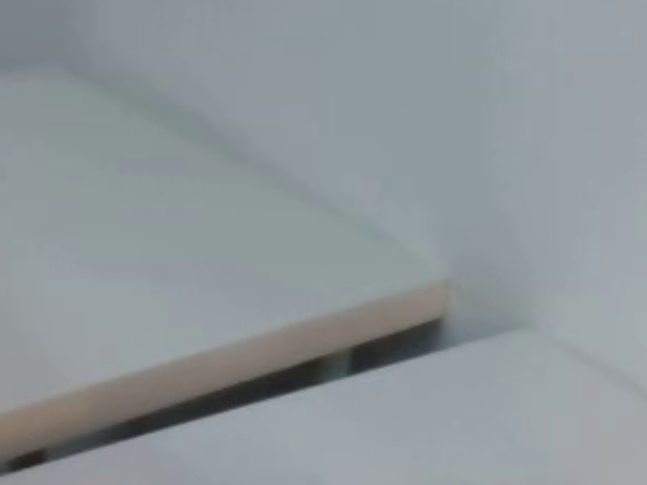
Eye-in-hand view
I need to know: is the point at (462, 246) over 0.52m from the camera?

yes

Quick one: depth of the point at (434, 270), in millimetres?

roughly 992mm

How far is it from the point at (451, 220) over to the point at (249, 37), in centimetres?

roughly 26.4cm

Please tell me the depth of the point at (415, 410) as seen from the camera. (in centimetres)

roughly 79.3cm

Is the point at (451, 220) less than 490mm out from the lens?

no

